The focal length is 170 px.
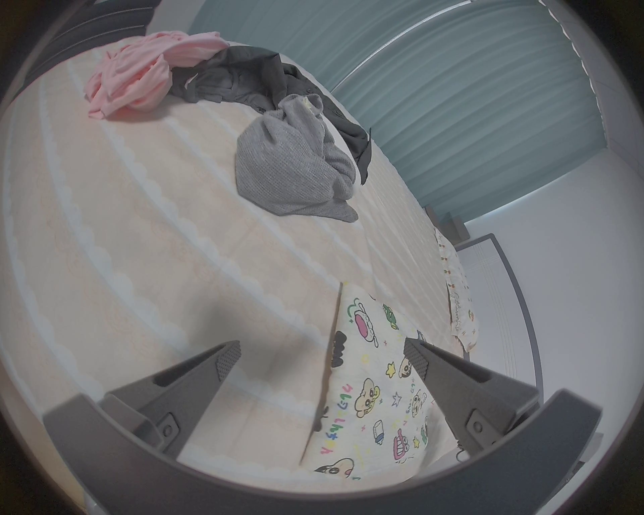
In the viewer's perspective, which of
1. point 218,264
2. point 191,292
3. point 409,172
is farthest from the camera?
point 409,172

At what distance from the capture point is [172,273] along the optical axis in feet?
0.383

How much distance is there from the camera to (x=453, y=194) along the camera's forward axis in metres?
1.283

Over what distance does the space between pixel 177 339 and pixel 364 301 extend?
21.6cm

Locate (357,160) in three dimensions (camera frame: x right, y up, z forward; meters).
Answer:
(0.075, 0.199, 0.323)

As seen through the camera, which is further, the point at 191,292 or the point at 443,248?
the point at 443,248

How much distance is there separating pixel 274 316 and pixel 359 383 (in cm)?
11.5

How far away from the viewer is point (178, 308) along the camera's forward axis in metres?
0.111

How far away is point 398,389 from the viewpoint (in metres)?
0.199

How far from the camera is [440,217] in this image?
1487 millimetres

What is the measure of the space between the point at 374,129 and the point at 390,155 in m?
0.249

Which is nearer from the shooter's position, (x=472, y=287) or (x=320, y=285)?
(x=320, y=285)

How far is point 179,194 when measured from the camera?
0.139 meters

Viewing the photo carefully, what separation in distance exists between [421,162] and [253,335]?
1.605 metres

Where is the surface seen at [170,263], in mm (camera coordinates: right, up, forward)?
(-126, -5, 118)

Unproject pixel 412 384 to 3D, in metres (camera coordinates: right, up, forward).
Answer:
(0.151, -0.209, 0.226)

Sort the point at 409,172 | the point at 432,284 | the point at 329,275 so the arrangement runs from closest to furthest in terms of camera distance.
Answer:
1. the point at 329,275
2. the point at 432,284
3. the point at 409,172

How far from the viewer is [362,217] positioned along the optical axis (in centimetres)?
37.5

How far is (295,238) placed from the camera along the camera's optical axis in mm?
227

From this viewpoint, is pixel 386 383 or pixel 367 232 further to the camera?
pixel 367 232

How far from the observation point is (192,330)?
11.2cm

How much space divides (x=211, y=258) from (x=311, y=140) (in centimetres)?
17.5

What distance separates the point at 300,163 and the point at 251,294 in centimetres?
14.9
